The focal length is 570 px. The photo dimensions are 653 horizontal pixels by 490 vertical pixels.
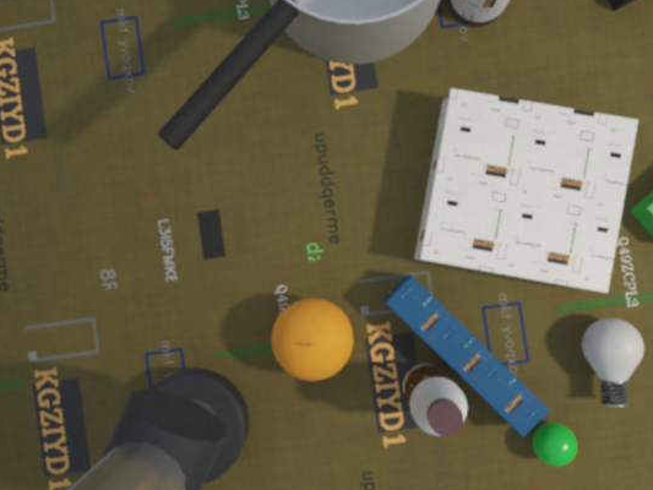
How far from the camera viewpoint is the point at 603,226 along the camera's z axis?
558 mm

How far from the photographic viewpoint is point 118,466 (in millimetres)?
398

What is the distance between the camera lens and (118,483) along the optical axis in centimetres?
37.5

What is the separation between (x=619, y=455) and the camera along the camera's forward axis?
604 millimetres

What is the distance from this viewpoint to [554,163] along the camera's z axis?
0.56 metres

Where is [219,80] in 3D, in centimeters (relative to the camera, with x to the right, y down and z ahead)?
(-9.3, -14.3, 49.7)

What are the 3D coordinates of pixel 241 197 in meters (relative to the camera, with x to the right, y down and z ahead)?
(-0.093, -0.052, 0.628)

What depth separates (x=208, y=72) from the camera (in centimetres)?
63.3

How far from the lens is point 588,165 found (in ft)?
1.84

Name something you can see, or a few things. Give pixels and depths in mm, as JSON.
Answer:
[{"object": "bottle", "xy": [434, 399], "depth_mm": 508}, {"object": "ball", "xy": [554, 444], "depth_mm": 567}, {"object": "box", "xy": [526, 190], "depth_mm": 562}]

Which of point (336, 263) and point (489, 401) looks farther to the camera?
point (336, 263)

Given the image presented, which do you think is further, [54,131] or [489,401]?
[54,131]

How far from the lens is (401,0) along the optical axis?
0.62 m

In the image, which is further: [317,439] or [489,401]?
[317,439]

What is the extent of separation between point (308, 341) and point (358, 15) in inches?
13.99

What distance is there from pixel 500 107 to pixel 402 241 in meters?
0.17

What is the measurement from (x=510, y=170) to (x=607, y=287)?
0.15 m

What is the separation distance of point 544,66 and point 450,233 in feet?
0.72
